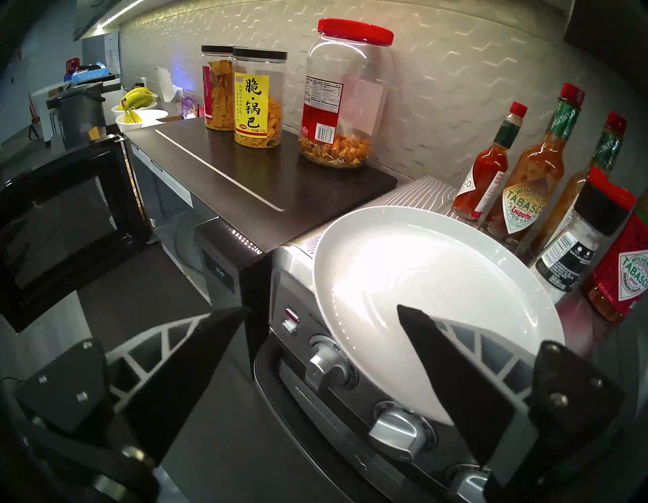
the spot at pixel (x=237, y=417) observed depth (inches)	14.7
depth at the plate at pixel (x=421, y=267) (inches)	8.0
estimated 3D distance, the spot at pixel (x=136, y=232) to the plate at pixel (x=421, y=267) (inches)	27.0
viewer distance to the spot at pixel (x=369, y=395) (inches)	6.8
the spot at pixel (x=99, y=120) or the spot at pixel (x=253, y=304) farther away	spot at pixel (x=99, y=120)
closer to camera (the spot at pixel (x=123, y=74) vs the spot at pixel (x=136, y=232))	spot at pixel (x=136, y=232)
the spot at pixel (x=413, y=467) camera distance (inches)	7.0
